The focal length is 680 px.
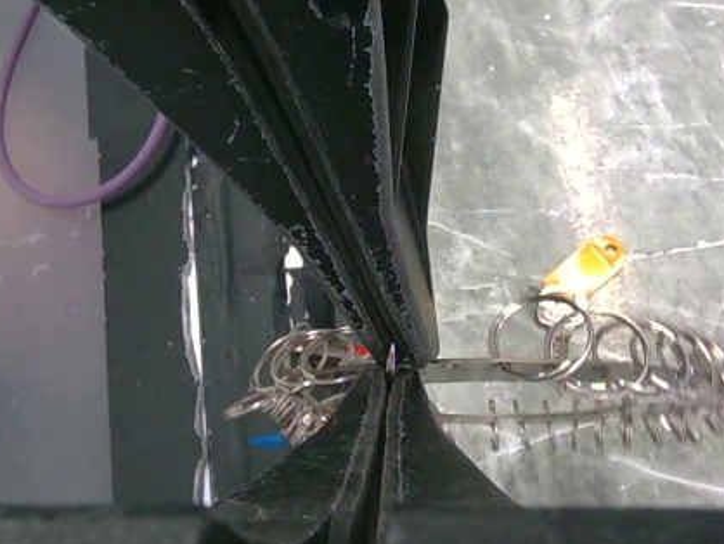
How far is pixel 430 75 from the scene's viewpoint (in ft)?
0.482

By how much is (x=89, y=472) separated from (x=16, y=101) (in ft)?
0.790

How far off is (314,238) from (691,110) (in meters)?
0.311

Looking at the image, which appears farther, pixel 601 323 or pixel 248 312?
pixel 248 312

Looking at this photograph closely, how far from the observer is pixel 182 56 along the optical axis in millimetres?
97

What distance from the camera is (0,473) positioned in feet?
1.267

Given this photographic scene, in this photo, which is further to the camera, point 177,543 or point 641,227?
point 641,227

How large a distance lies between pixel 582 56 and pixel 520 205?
9.5cm

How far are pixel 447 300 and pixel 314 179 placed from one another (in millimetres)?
253

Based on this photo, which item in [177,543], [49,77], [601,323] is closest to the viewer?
[177,543]

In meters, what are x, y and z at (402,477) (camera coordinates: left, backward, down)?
(-0.005, -0.086, 0.026)

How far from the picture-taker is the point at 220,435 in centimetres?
36.2

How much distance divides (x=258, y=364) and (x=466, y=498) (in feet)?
0.983

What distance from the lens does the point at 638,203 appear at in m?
0.348

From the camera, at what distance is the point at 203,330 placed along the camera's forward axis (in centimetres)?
38.0

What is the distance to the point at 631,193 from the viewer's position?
35.1cm

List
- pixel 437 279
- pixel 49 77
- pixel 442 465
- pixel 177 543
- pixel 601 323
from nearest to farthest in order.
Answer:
1. pixel 177 543
2. pixel 442 465
3. pixel 601 323
4. pixel 437 279
5. pixel 49 77

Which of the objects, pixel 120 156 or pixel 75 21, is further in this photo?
pixel 120 156

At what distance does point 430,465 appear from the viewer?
9.0cm

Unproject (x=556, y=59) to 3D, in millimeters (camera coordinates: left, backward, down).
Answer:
(-110, -381, -120)

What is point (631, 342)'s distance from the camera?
330 mm

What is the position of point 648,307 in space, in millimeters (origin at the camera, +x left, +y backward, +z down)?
(-145, -333, 18)
